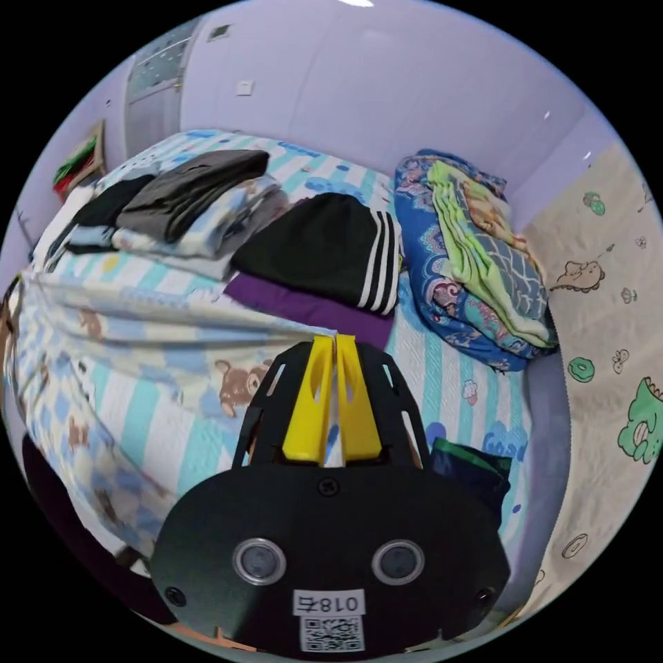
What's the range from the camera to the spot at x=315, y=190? 587 millimeters
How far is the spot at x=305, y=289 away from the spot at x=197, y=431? 305 millimeters
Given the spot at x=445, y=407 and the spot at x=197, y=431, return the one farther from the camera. the spot at x=445, y=407
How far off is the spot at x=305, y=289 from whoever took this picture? 327 millimeters
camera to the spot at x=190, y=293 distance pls 327 millimeters
